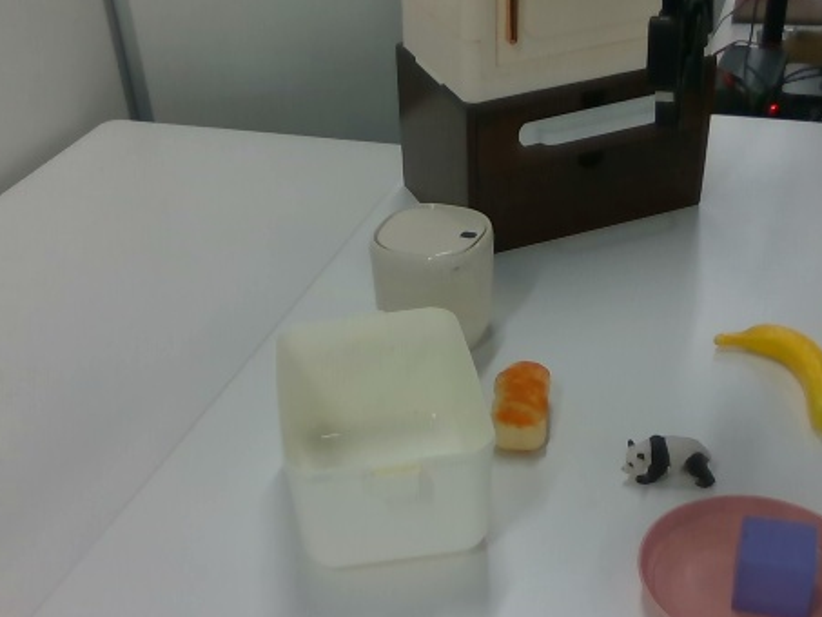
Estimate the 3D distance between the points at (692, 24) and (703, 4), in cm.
3.3
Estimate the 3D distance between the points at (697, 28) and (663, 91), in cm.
6.1
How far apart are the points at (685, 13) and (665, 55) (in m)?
0.043
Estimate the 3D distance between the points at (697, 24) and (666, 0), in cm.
3.7
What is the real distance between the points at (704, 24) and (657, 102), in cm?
9.1
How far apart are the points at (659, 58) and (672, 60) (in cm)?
1.1
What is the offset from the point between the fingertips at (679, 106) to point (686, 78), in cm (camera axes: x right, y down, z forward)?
1.4, -3.3, 2.6
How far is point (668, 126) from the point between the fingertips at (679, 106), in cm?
4.8
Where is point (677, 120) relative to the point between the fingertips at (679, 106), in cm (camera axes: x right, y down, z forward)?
-1.2, 2.4, -4.2
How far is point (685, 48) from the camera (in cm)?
98.1
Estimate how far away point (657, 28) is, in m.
0.951
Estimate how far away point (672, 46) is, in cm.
95.1
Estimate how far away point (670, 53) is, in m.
0.955
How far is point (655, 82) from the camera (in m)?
0.973
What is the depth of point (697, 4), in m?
0.997
